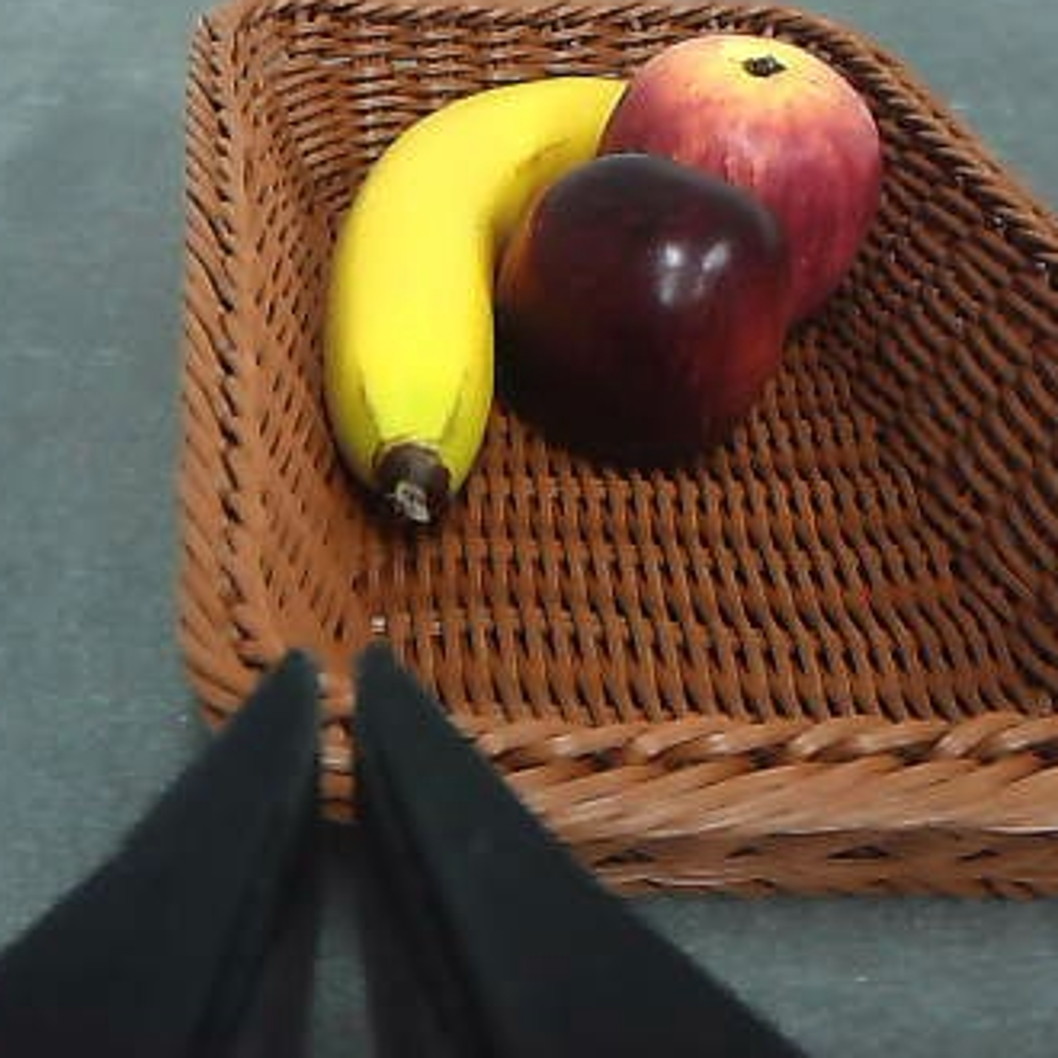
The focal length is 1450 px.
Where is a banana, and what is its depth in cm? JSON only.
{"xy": [424, 283], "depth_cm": 31.1}
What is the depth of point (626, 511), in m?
0.318
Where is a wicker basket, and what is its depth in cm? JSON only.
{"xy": [697, 793], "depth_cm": 18.9}
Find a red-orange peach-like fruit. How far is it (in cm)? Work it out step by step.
Position in the image: (758, 139)
Edge pixels: (660, 55), (860, 241)
Apparent size = sqrt((860 - 660)^2 + (241 - 55)^2) = 273 px
True size: about 6.6 cm
Distance from the camera = focal length * true size / apparent size = 1450 * 6.6 / 273 = 35.1 cm
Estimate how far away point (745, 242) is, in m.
0.304
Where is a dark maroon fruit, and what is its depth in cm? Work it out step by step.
Position in the image: (639, 302)
Edge pixels: (563, 442), (716, 178)
Apparent size = sqrt((716 - 563)^2 + (442 - 178)^2) = 305 px
True size: about 6.6 cm
Distance from the camera = focal length * true size / apparent size = 1450 * 6.6 / 305 = 31.4 cm
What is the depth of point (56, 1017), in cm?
7.2
